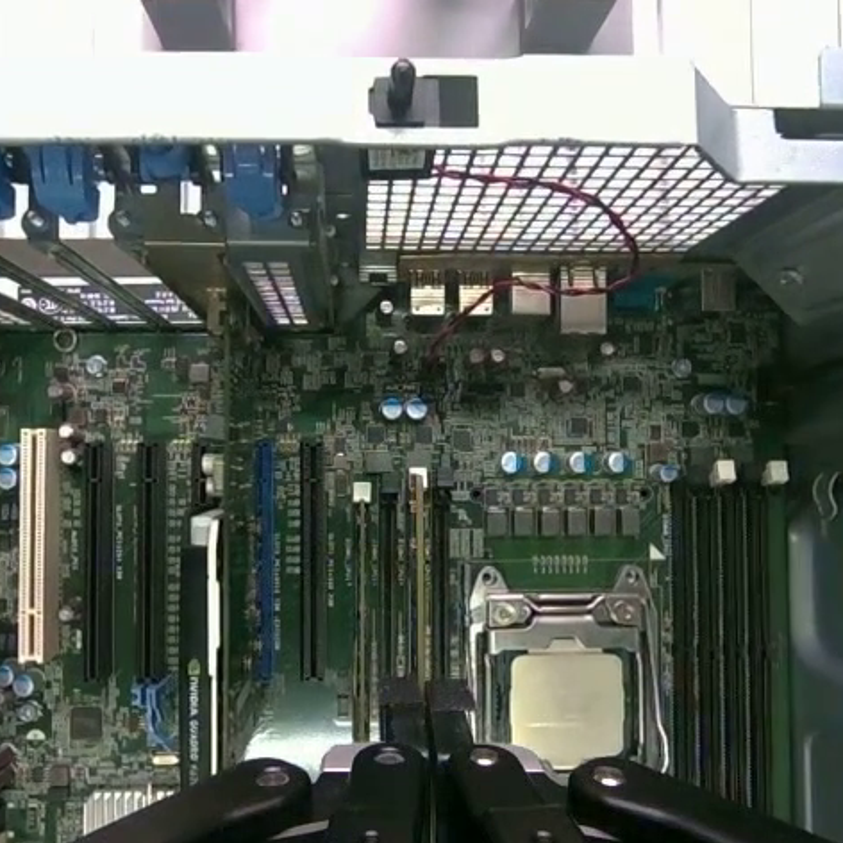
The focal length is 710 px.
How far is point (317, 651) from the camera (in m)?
0.268
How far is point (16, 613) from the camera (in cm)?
26.8
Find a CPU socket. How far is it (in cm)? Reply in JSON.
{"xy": [561, 688], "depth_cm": 26.5}
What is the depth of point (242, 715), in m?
0.221
